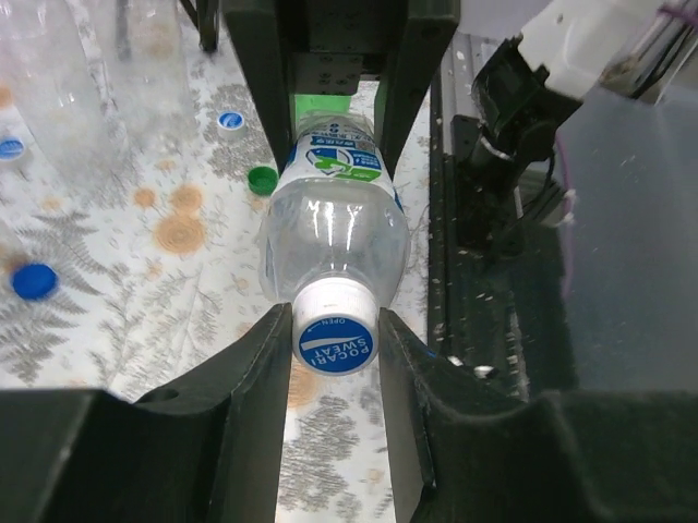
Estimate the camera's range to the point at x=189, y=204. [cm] Maybe 41.1 centimetres.
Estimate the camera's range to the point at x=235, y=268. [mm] 383 millimetres.
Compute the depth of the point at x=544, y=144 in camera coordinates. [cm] Depth: 39.1 centimetres.
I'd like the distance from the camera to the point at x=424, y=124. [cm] Estimated at 52.7 centimetres.
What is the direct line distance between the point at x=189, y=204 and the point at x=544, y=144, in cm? It's about 33.8 centimetres.
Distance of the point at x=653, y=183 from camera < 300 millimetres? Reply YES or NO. NO
